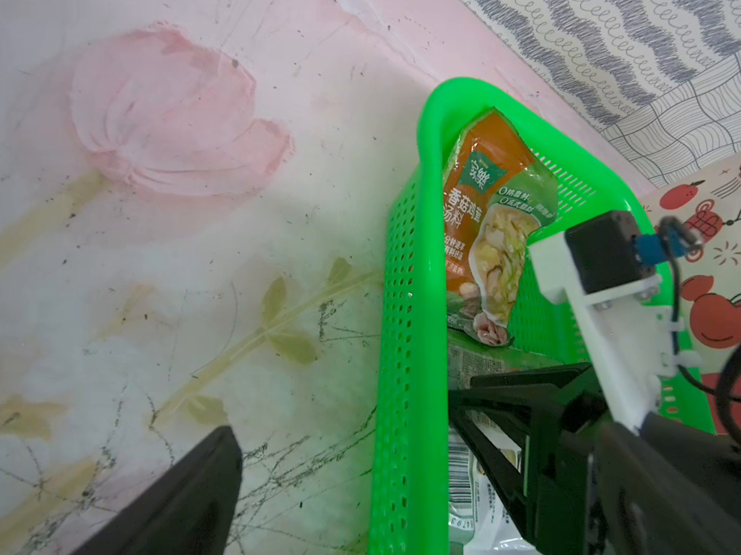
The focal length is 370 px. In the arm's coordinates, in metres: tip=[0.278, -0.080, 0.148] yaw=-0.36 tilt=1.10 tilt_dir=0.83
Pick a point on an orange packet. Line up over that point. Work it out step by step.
Orange packet: pixel (492, 234)
Going straight down, the gripper lands at: (270, 450)
Error right in the image: about 0.133 m
Error up in the image: about 0.140 m
Image right, in the arm's axes = (cos(yaw), sin(yaw)) = (cos(-0.36), sin(-0.36)) = (0.936, -0.352)
Image up, in the arm's axes = (-sin(yaw), cos(yaw)) = (0.352, 0.936)
Move = error right * image right + error up * image up = 0.133 * (0.936, -0.352) + 0.140 * (0.352, 0.936) = (0.174, 0.084) m
Target = tip + move = (0.278, -0.080) + (0.174, 0.084) = (0.452, 0.004) m
Distance to move = sqrt(0.174^2 + 0.084^2) = 0.193 m
Lined up before moving (within 0.02 m)? 0.193 >= 0.02, so no
